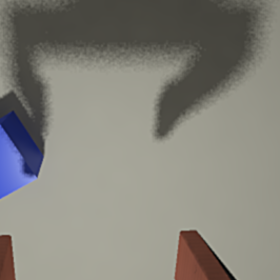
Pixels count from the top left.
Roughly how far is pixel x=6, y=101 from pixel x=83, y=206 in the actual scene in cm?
The real-world distance between pixel x=6, y=101 and pixel x=83, y=206 is approximately 8.6 cm.

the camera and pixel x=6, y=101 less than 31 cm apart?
Yes

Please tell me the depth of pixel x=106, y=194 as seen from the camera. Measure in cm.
Looking through the camera, pixel x=106, y=194 is about 22.2 cm away.

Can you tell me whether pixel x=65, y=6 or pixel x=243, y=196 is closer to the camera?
Comparing how far pixel x=65, y=6 and pixel x=243, y=196 are from the camera, the nearer is pixel x=65, y=6.

